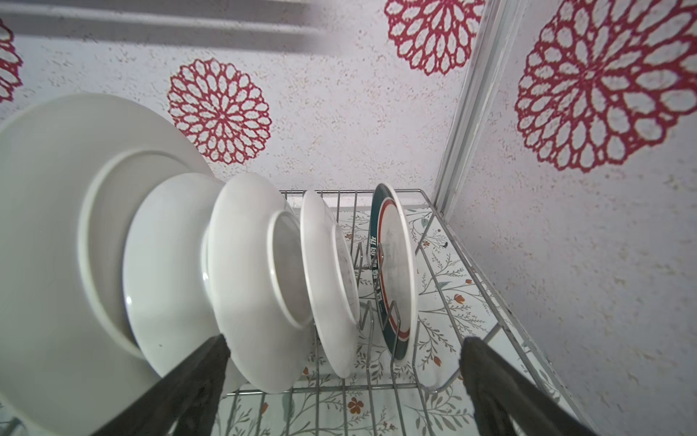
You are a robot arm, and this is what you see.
Prompt: The plate at 332,289 sideways from the fingers: how far? (Unit: cm) Format: JSON Use signs: + is right.
Response: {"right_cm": -1.2}

Prompt: Estimate the camera's range to the plate at 332,289. (Unit: cm) Format: JSON
Response: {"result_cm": 20.3}

